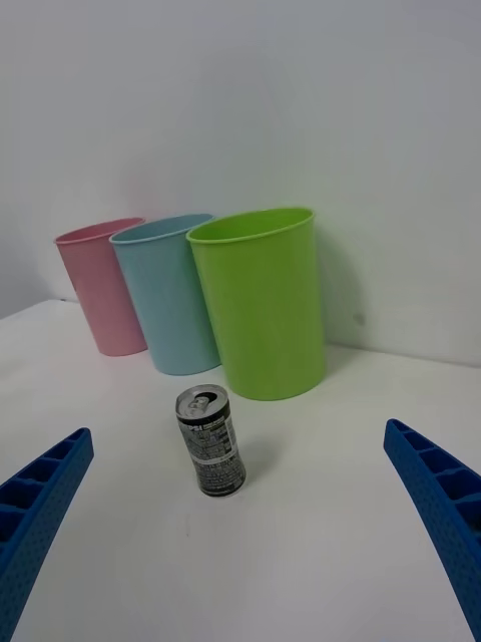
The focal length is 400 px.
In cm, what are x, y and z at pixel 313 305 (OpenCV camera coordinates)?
(9.6, -2.3, 49.3)

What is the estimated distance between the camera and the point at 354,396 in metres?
0.498

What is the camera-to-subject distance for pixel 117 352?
2.369ft

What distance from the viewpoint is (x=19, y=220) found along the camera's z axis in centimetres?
104.6

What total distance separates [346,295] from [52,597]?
0.483m

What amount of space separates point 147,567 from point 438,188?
0.490 meters

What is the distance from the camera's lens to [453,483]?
0.355 feet

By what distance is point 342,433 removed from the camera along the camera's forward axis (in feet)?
1.457

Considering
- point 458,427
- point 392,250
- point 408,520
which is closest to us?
point 408,520

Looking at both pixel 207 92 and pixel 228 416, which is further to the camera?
pixel 207 92

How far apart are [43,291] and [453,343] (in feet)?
3.532

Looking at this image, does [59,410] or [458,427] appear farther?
[59,410]

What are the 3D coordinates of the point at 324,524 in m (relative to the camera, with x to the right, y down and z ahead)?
(0.078, 0.177, 0.345)

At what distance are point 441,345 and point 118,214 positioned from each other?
630 millimetres

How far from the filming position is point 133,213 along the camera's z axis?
767mm

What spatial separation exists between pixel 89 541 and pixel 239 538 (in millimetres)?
147

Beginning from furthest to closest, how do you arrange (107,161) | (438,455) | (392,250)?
(107,161) > (392,250) > (438,455)

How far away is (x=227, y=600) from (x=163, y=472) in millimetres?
163

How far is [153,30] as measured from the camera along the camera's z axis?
57.1 cm

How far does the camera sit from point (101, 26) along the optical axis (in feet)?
2.036

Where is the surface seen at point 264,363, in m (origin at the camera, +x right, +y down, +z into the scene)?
(0.035, 0.050, 0.499)

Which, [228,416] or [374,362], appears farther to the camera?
[374,362]

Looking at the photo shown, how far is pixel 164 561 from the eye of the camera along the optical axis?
34.1cm
